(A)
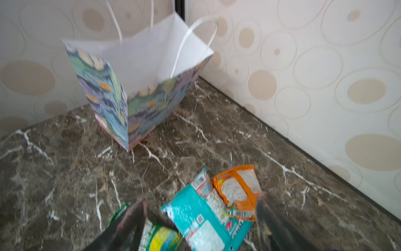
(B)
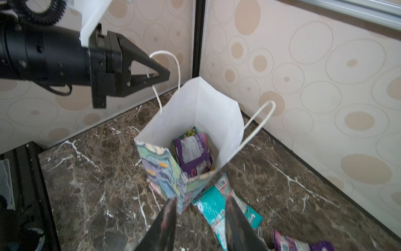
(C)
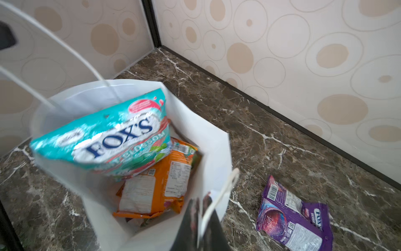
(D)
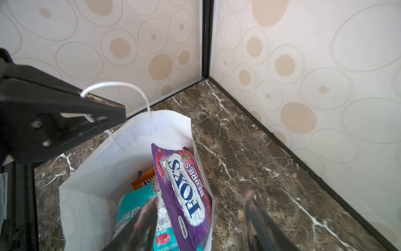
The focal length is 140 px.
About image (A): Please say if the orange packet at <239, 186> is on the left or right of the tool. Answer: right
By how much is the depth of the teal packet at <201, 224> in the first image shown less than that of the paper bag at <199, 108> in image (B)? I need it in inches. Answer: 4.5
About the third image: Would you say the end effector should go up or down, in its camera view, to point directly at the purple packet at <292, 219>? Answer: down
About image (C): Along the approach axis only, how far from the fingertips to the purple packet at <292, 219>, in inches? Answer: 5.3
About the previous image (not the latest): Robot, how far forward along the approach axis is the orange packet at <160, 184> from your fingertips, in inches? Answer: 2.8
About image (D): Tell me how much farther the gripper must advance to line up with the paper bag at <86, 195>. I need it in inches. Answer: 3.0
